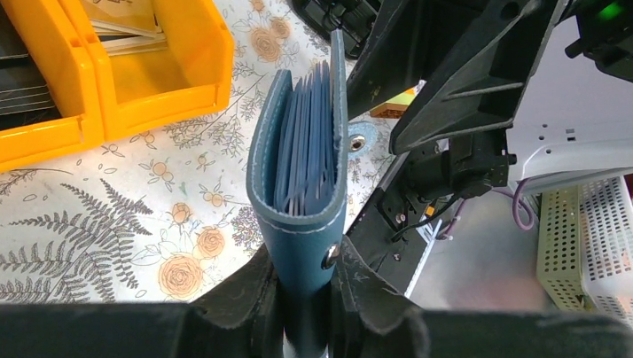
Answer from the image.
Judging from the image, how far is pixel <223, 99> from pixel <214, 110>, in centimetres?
approx. 1.4 cm
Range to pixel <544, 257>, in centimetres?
approx. 78.1 cm
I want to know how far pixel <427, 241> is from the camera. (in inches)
approx. 22.2 in
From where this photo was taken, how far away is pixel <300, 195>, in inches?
approx. 3.4 in
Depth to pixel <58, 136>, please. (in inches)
approx. 10.4 in
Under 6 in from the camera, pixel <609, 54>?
no
